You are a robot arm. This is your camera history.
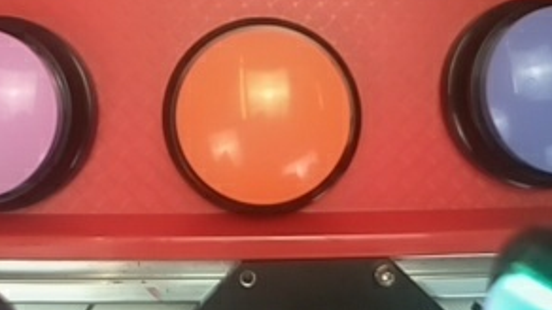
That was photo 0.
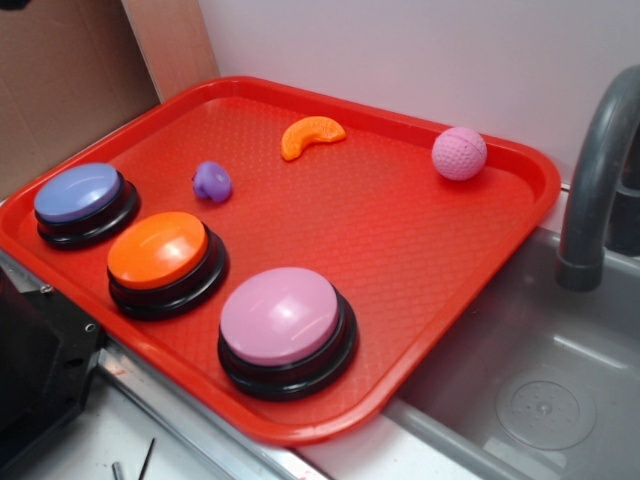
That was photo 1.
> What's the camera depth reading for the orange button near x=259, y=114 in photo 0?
The scene depth at the orange button near x=259, y=114 in photo 0 is 9.9 inches.
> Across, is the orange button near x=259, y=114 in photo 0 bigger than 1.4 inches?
yes
